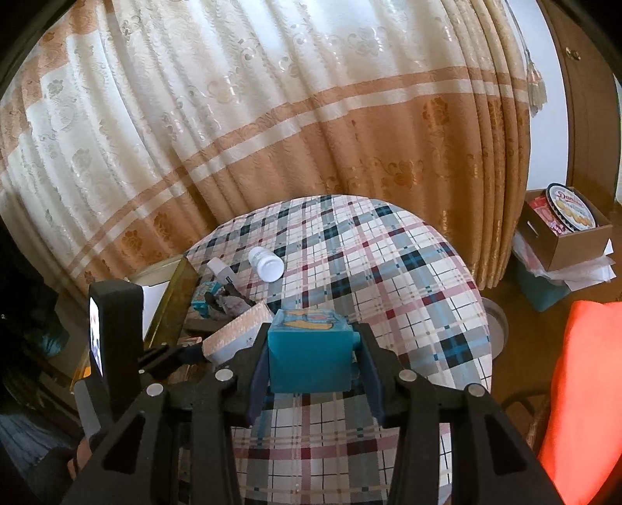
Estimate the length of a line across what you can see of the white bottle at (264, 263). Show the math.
True span: about 3.2 cm
Endpoints: (255, 270), (276, 255)
Span in pixels = sqrt((276 - 255)^2 + (270 - 255)^2) = 26 px
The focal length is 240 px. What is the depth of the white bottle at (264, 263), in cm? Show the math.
Distance from the camera = focal length * true span / span in pixels = 240 * 3.2 / 26 = 29.5 cm
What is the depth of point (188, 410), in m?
0.061
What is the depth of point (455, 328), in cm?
16.2
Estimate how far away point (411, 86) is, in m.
0.401
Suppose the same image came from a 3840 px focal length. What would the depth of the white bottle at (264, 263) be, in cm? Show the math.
Distance from the camera = focal length * true span / span in pixels = 3840 * 3.2 / 26 = 472.6 cm
